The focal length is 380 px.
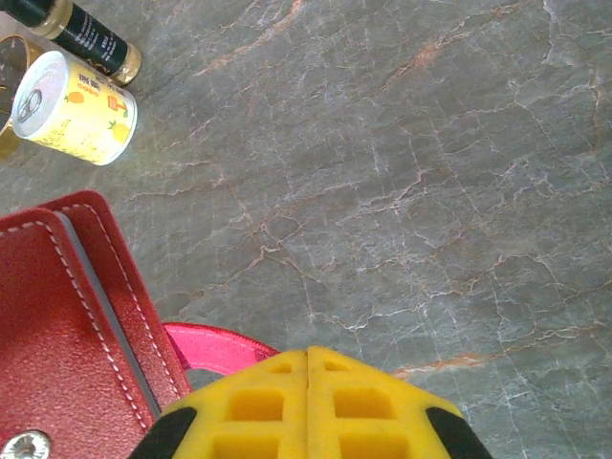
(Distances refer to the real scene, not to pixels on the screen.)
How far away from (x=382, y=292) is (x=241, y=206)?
0.113 metres

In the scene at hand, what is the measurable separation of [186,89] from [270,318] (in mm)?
203

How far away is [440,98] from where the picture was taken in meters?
0.206

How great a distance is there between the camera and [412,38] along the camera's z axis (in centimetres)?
22.1

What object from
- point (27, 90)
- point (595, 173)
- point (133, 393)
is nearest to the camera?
point (133, 393)

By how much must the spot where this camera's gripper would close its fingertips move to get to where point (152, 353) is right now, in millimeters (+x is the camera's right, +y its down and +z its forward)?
(-43, -1, 7)

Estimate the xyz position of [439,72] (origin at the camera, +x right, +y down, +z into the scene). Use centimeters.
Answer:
(7.3, -8.7, 20.9)

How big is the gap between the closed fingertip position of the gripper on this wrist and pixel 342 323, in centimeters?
11.4

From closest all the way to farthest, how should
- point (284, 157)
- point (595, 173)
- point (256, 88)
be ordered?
point (595, 173) < point (284, 157) < point (256, 88)

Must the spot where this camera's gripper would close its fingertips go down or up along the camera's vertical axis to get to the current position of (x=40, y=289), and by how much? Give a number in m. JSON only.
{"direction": "up", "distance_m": 0.020}

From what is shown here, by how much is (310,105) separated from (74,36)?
20.7cm

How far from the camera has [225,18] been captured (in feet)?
0.996

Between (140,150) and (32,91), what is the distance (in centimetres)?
9.3

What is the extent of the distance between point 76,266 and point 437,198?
16.4cm

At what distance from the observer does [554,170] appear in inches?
6.82

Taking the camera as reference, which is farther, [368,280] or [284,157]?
[284,157]

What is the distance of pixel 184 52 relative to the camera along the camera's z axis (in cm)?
31.9

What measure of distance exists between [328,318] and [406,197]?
0.262ft

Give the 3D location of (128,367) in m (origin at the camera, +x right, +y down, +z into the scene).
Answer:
(-0.046, 0.036, 0.095)

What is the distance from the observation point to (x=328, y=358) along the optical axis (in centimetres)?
8.3

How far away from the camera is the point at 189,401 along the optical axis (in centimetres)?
6.7

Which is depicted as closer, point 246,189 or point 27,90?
point 246,189

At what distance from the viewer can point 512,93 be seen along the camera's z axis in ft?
0.620

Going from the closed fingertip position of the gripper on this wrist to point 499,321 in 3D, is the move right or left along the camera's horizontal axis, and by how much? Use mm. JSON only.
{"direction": "right", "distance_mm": 87}

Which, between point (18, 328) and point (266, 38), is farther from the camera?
point (266, 38)

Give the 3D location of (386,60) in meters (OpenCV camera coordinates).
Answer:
(0.047, -0.101, 0.226)

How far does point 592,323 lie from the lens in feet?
0.509
